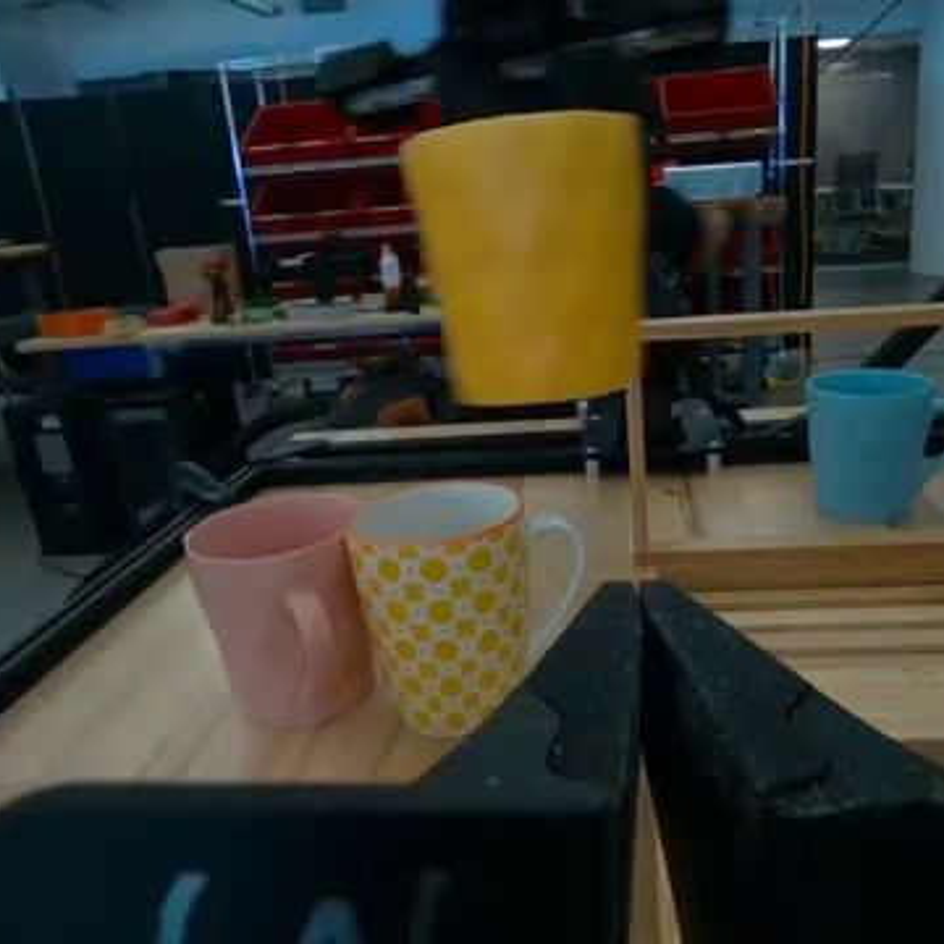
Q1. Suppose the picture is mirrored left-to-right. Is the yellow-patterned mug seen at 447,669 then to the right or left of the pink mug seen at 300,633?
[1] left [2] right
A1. [1]

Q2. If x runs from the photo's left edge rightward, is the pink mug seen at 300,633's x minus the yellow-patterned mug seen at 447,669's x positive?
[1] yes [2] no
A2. [2]

